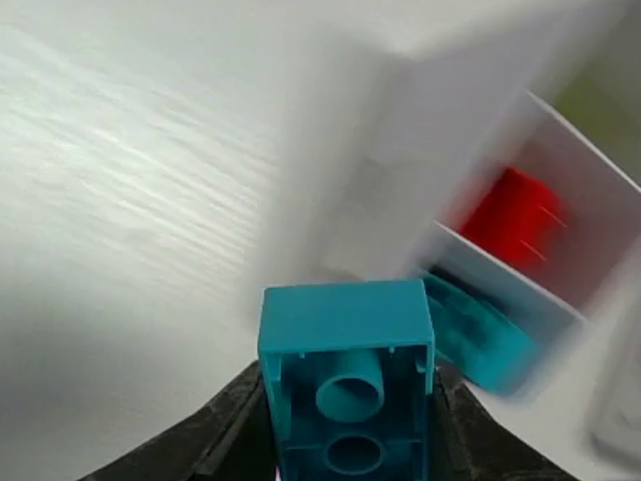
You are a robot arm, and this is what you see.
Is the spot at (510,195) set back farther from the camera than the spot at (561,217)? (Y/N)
N.
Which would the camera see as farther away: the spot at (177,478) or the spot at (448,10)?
The spot at (448,10).
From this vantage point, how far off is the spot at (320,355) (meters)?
0.128 m.
